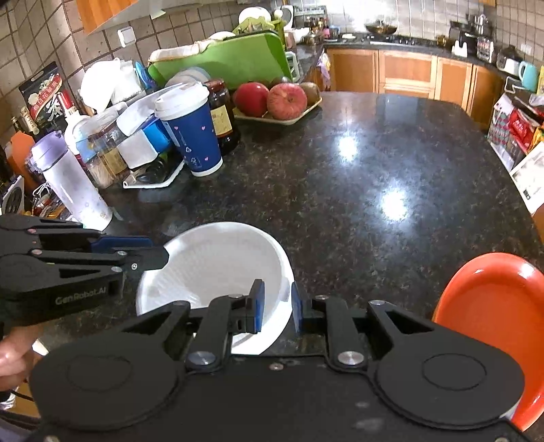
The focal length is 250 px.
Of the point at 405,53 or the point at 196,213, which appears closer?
the point at 196,213

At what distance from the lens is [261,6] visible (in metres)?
1.85

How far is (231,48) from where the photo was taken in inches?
20.68

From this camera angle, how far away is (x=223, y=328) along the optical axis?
6.9 centimetres

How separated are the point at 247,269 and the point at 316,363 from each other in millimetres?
137

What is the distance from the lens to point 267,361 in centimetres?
5.5

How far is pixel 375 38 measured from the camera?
1.94 metres

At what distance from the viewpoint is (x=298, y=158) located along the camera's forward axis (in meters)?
0.41

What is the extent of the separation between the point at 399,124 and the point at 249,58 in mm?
409

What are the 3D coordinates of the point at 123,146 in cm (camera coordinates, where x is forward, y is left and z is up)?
(39.2, 28.8, 14.3)

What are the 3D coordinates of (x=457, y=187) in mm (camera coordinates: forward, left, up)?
(308, -265, 54)

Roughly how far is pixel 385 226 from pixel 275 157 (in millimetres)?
220

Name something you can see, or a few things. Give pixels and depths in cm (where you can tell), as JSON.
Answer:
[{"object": "orange bowl", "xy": [493, 306]}, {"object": "tray", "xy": [282, 120], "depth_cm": 48.3}, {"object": "pale bottle", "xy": [73, 184], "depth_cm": 30.8}]

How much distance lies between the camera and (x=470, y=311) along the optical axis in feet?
0.60

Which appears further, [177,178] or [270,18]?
[270,18]

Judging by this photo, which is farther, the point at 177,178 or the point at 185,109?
the point at 177,178

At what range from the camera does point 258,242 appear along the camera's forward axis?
0.589 feet

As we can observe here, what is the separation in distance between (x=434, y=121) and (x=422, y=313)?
42.9 cm
